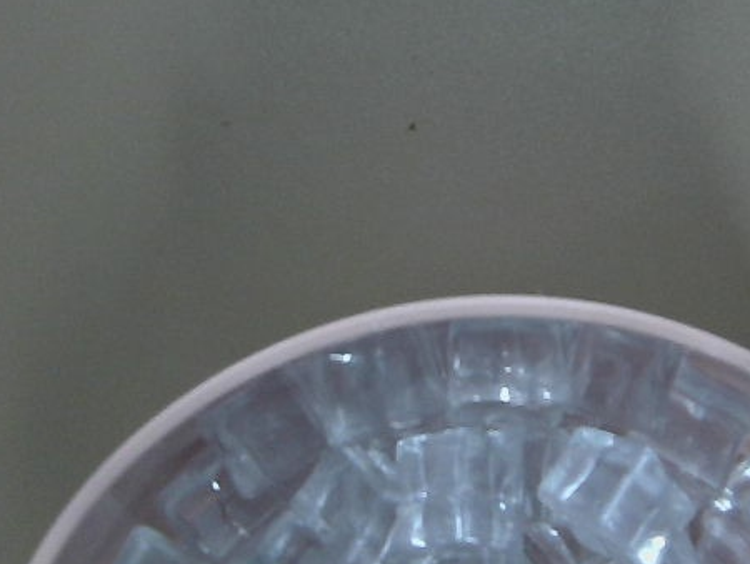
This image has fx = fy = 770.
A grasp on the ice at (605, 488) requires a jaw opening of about 29 mm.
